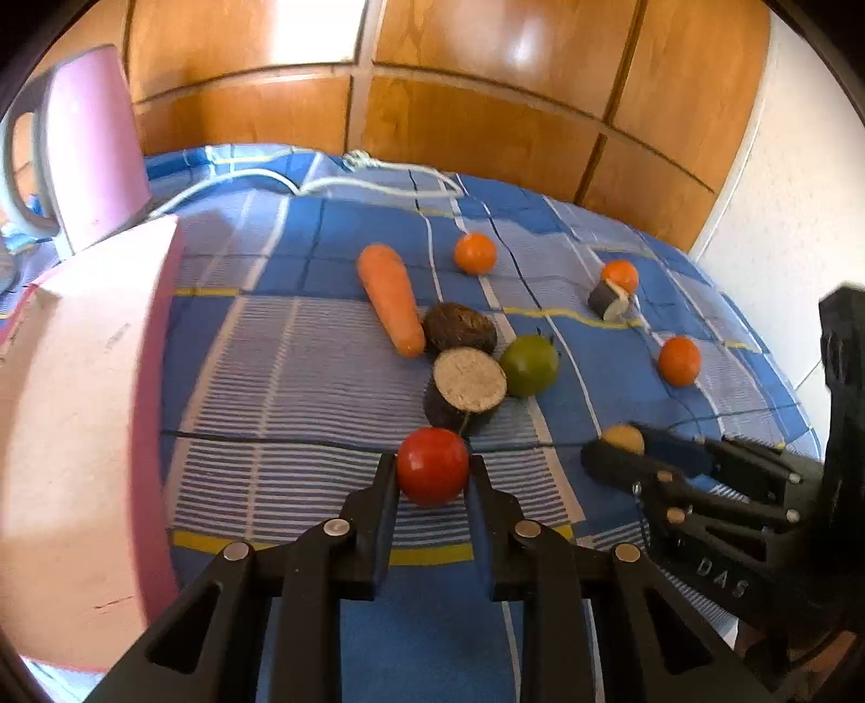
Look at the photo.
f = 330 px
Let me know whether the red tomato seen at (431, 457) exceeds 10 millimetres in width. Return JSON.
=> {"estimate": true}
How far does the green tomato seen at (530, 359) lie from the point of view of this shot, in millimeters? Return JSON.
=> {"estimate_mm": 159}
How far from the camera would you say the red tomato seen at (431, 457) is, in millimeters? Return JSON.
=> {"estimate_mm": 105}
